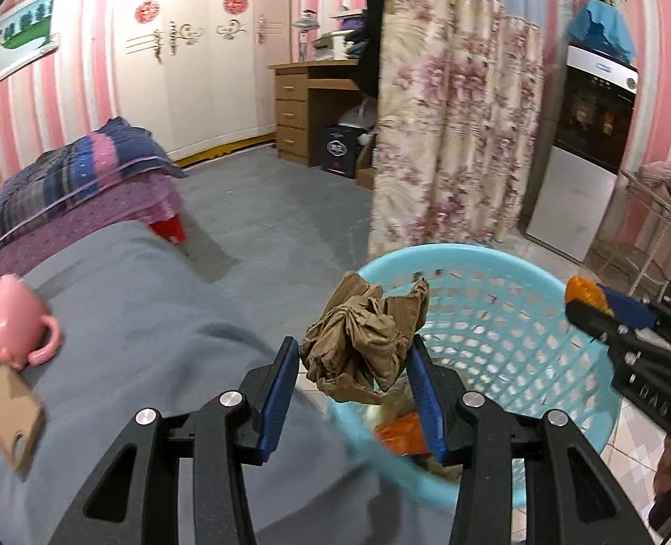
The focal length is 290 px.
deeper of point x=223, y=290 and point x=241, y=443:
Point x=223, y=290
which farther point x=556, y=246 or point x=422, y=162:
Point x=556, y=246
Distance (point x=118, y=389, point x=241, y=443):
167 millimeters
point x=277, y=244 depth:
1198 millimeters
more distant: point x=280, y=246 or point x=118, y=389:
Point x=280, y=246
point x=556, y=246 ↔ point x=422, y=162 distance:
1034 millimeters
